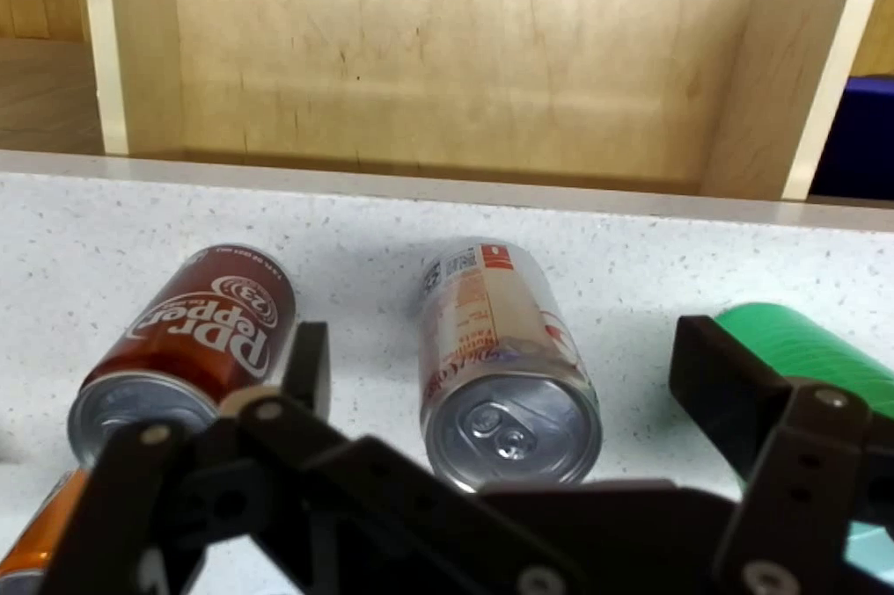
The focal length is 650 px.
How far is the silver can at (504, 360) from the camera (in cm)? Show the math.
Actual span ≈ 5.5 cm
Endpoints: (418, 367), (579, 355)
Apparent span = √((579 - 418)² + (367 - 355)²) = 161 px
Distance = focal length · actual span / apparent span = 650 · 5.5 / 161 = 22.2 cm
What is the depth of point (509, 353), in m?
0.20
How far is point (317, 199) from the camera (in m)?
0.28
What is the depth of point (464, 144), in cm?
41.9
